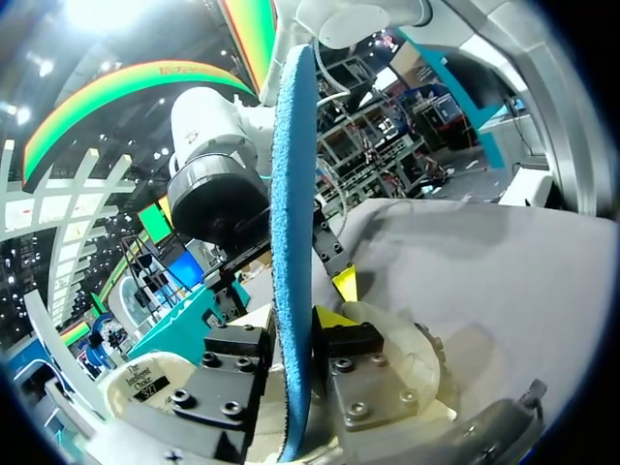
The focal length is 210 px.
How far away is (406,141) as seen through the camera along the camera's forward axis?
2245 millimetres

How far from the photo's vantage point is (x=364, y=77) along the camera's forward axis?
195.1 cm

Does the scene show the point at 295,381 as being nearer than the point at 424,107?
Yes

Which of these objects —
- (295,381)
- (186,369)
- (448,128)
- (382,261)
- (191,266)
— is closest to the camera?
(295,381)

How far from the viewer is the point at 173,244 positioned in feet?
18.158

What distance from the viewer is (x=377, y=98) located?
6.658 feet

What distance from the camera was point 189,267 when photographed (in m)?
5.498

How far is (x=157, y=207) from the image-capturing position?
5.231m

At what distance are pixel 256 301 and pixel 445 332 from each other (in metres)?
0.576

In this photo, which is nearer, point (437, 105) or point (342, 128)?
point (342, 128)

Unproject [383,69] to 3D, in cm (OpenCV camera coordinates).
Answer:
(200.9, -405.4, 361.8)

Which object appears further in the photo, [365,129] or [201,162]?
[365,129]

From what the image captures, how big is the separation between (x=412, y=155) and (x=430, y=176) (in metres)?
0.390

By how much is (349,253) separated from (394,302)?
10.27 inches

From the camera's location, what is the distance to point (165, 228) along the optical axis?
5331 mm

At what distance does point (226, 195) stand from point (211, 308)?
1.431 feet

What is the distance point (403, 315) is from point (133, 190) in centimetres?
692.8

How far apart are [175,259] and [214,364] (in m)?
6.693

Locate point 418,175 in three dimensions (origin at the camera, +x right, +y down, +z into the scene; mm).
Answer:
(1558, -755, 2386)

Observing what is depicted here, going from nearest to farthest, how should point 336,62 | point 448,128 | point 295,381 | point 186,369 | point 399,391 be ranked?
point 399,391, point 295,381, point 186,369, point 336,62, point 448,128

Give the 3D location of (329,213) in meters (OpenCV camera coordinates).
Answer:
(0.315, -0.210, 2.358)

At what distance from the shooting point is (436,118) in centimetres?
344.9

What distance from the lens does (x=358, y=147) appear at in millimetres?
2191
